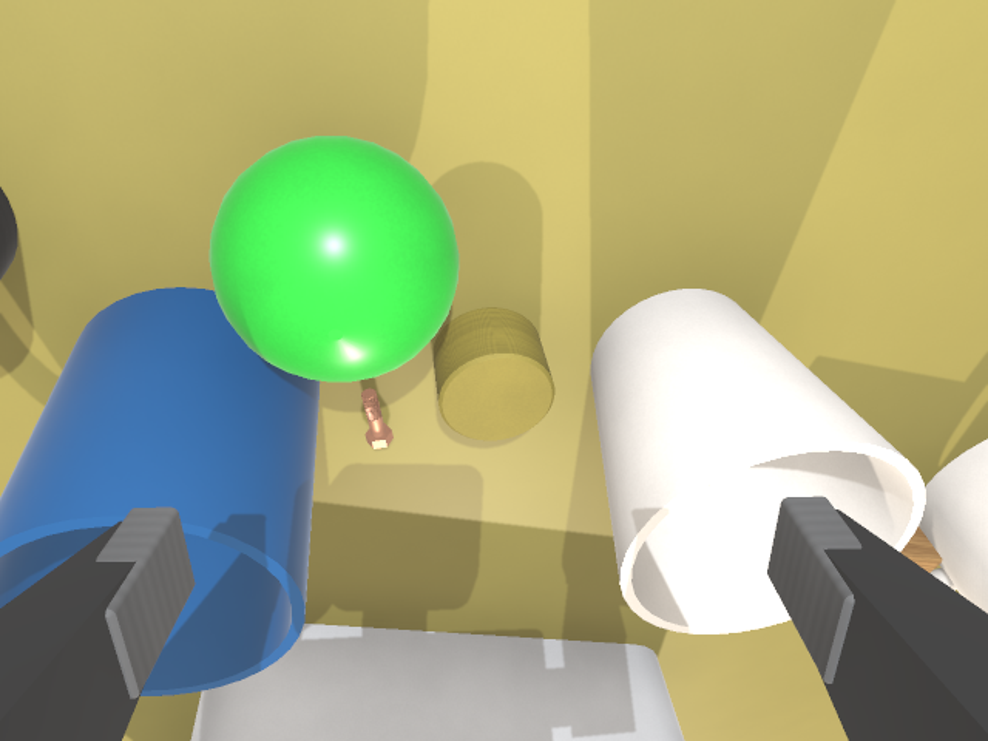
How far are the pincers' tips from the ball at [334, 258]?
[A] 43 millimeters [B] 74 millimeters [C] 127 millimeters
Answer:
B
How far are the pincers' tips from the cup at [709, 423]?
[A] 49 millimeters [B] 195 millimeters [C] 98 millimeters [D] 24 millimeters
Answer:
C
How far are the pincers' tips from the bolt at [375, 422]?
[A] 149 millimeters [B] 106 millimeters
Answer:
A
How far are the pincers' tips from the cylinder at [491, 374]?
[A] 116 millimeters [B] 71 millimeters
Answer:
A
